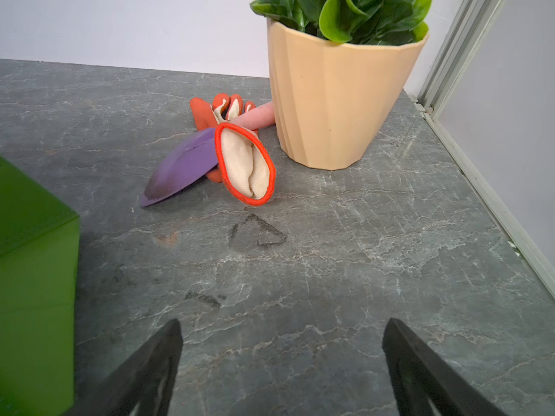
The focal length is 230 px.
Operator: Find the depth of the point at (26, 148). Answer in centimeters. Answer in JSON.
Robot: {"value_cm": 25.8}
Operator: What's the z-distance of the point at (97, 91) from the camera? Answer in centimeters. Answer in JSON.
Robot: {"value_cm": 34.2}
Operator: please estimate depth for the point at (133, 304)
Answer in centimeters. Answer in JSON.
Robot: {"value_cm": 16.6}
Operator: distance from camera to the point at (167, 242)? Answer in centimeters. Answer in JSON.
Robot: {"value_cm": 19.6}
Operator: In this picture, how far from the camera is the point at (431, 252)? Answer in centimeters. Answer in JSON.
Robot: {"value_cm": 20.3}
Operator: how far away is the point at (471, 267) from the camera in this shot
Answer in centimeters. Answer in JSON.
Robot: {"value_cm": 19.7}
Operator: Give me the depth of the point at (495, 278). Answer in centimeters. Answer in JSON.
Robot: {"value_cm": 19.1}
